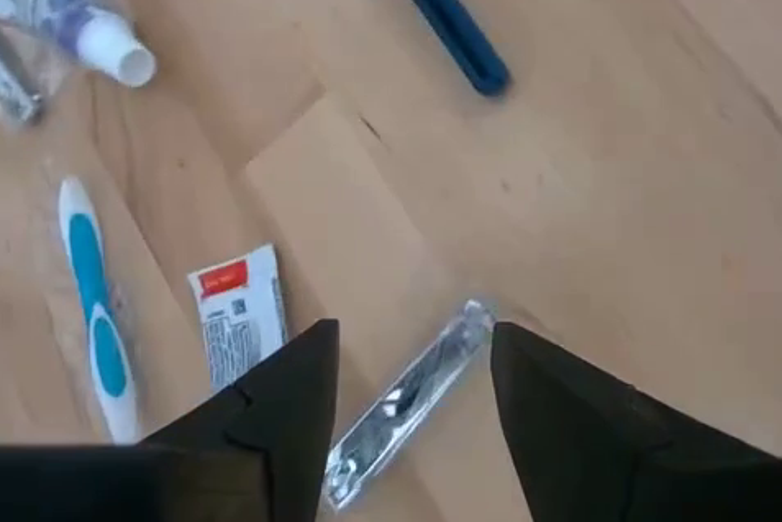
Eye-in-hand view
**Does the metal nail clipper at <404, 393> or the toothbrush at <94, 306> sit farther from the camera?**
It's the toothbrush.

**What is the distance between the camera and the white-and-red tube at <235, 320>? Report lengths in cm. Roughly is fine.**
That's 18 cm.

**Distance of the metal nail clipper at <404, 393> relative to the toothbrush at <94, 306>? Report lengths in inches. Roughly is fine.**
I'd say 5 in.

